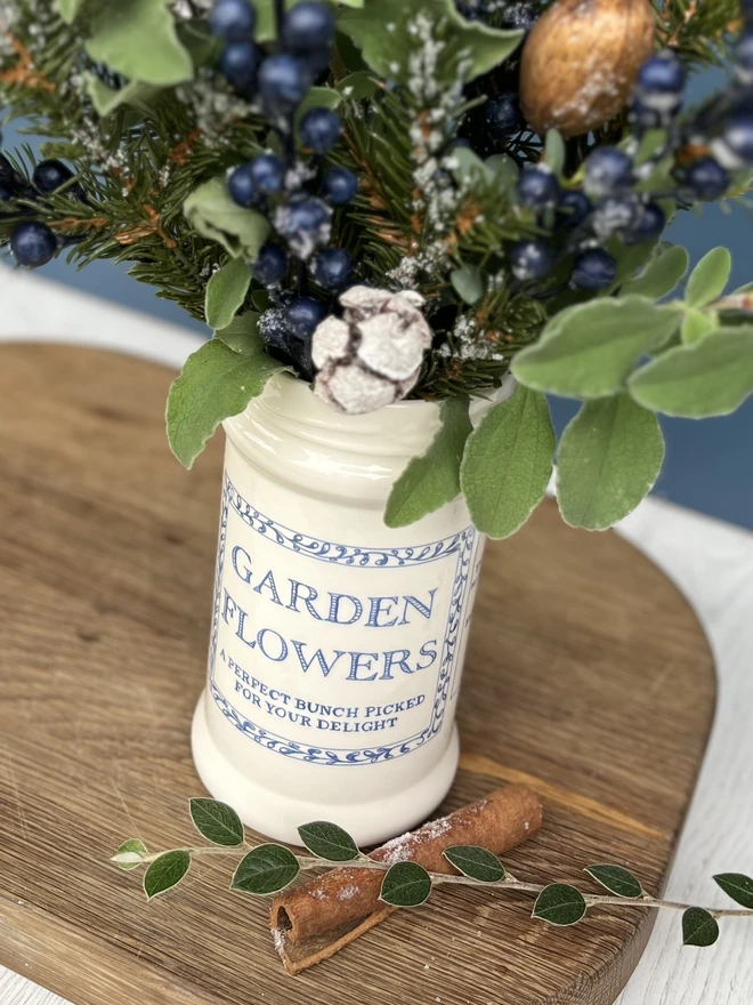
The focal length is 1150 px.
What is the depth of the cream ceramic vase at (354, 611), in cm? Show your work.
Opposite edges: (407, 401), (360, 847)
Physical span ~ 20.5 cm
Apparent span = sqrt((407 - 360)**2 + (847 - 401)**2) = 448 px
Depth = focal length * physical span / apparent span = 1150 * 20.5 / 448 = 52.6 cm
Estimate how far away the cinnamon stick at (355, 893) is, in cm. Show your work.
Opposite edges: (275, 944), (539, 799)
Physical span ~ 14.3 cm
Apparent span = sqrt((539 - 275)**2 + (944 - 799)**2) = 301 px
Depth = focal length * physical span / apparent span = 1150 * 14.3 / 301 = 54.6 cm
